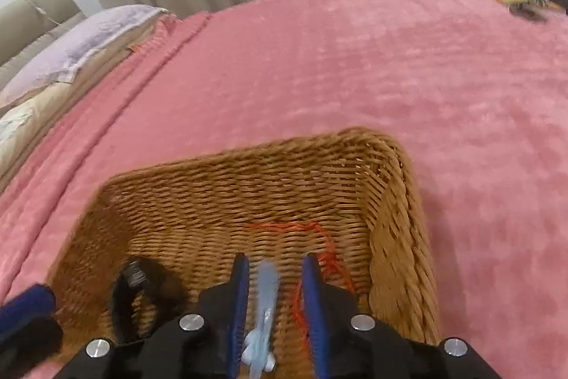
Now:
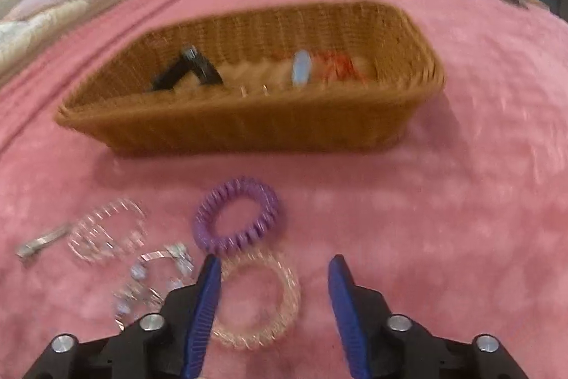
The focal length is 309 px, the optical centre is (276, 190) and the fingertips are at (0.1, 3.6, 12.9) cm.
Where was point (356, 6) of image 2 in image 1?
[341, 142]
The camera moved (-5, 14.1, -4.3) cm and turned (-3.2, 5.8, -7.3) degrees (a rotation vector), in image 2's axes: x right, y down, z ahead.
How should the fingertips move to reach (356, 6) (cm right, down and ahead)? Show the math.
Same point in image 1: (341, 142)
Lens distortion: too large to triangulate
Estimated depth: about 25.7 cm
Right of the camera: about 7.9 cm
Down from the camera: about -18.0 cm
From the fingertips = (right, down, depth) - fingertips = (7.9, -18.0, 25.7) - (0.1, 3.6, 12.9) = (7.8, -21.6, 12.8) cm
If I closed now, would that point be between the fingertips? no
